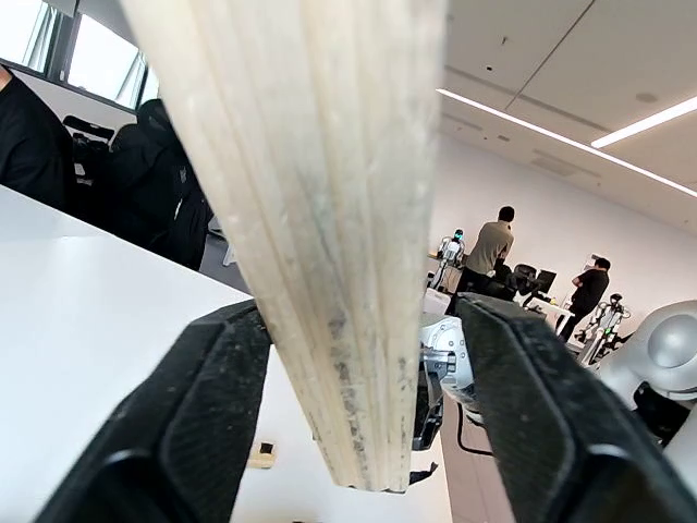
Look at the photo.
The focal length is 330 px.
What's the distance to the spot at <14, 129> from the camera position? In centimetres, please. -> About 77.1 cm
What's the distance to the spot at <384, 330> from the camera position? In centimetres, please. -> About 8.1 cm
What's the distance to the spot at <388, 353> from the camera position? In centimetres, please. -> About 8.7 cm
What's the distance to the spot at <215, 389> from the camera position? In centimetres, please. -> About 6.3 cm
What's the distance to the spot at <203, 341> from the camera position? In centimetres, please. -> About 6.7 cm
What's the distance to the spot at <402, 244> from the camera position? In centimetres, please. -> About 6.7 cm
